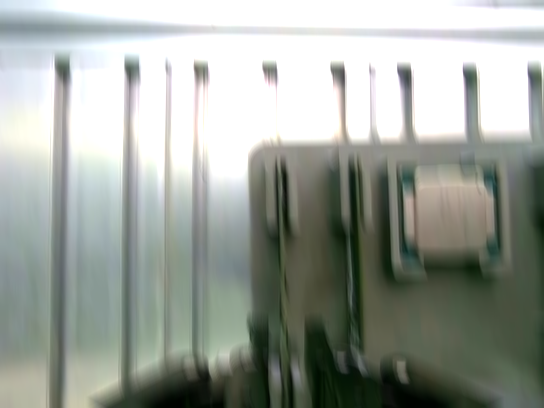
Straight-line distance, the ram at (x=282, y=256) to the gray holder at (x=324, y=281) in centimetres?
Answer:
3.3
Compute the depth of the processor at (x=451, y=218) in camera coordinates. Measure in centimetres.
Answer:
17.2
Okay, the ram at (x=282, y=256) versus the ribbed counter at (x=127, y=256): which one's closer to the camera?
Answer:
ram
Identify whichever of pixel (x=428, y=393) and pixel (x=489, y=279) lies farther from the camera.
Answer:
pixel (x=489, y=279)
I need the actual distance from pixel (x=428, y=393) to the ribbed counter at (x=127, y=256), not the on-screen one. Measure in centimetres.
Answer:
16.1
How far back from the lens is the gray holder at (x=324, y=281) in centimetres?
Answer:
18.1
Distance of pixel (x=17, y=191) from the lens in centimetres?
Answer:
18.6
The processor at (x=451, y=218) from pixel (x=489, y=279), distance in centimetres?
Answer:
4.7
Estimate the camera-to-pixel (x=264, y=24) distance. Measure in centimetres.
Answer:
19.6
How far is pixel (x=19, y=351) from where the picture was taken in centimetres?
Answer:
18.3
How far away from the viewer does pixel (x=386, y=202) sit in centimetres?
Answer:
18.0
